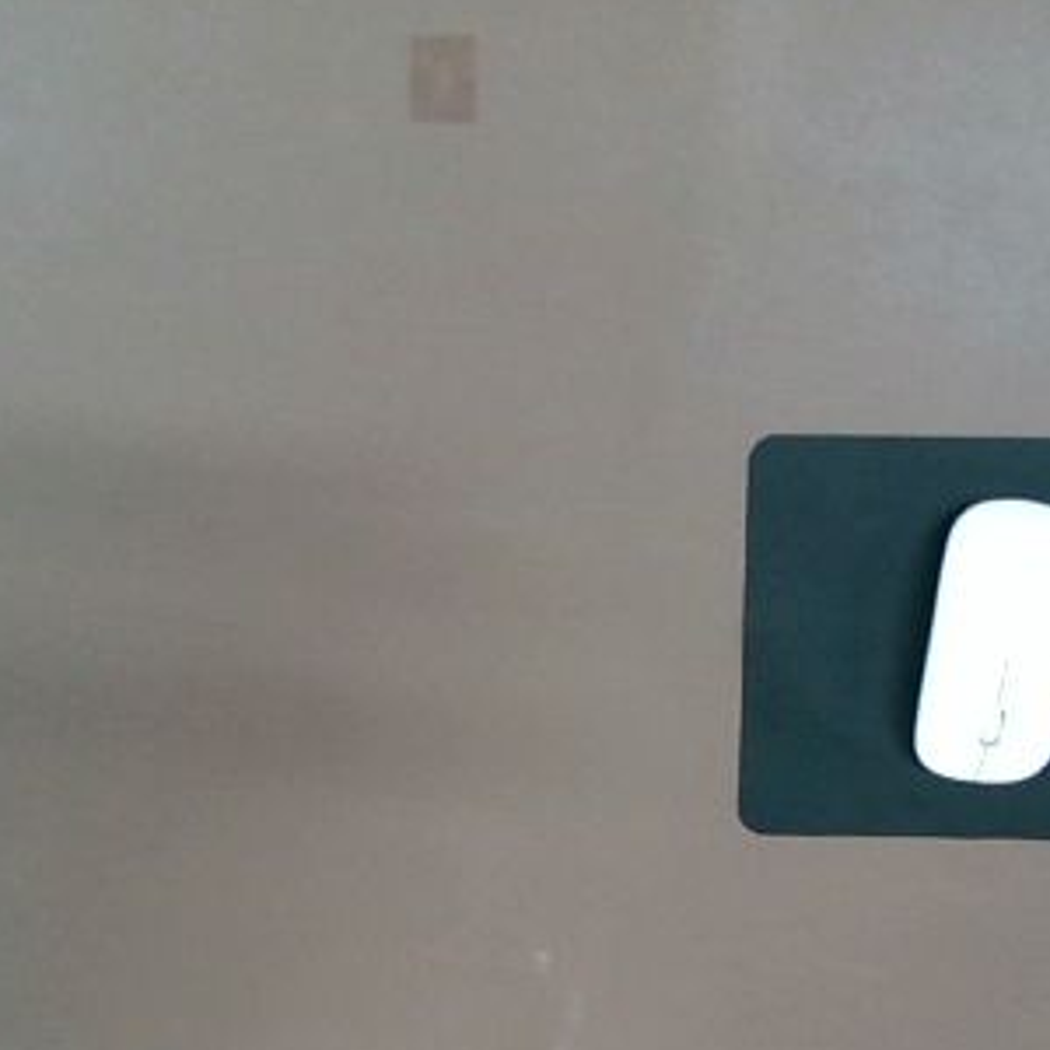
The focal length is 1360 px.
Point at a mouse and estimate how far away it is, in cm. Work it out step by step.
Pixel: (1013, 600)
Edges: (984, 782), (1030, 502)
Span in pixels = √((1030 - 984)² + (782 - 502)²) = 284 px
Physical span ≈ 11.2 cm
Depth = focal length · physical span / span in pixels = 1360 · 11.2 / 284 = 53.6 cm
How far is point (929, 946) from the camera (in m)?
0.573
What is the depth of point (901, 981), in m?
0.577
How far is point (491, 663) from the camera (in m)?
0.550
